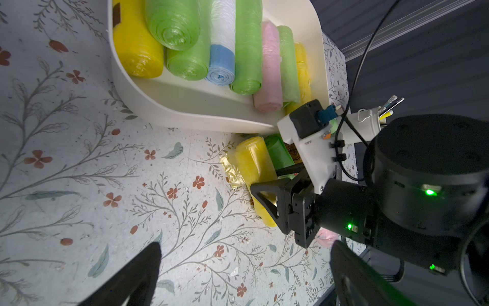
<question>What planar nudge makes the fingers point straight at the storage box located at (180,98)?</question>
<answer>Left 82 mm and up 47 mm</answer>
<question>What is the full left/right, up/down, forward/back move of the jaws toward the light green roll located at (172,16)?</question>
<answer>Left 62 mm, up 119 mm and forward 118 mm</answer>
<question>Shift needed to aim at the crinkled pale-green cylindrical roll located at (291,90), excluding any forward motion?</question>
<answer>Right 86 mm and up 41 mm</answer>
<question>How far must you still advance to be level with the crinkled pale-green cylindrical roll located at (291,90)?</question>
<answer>263 mm</answer>
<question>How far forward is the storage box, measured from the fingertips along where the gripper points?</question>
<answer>167 mm</answer>
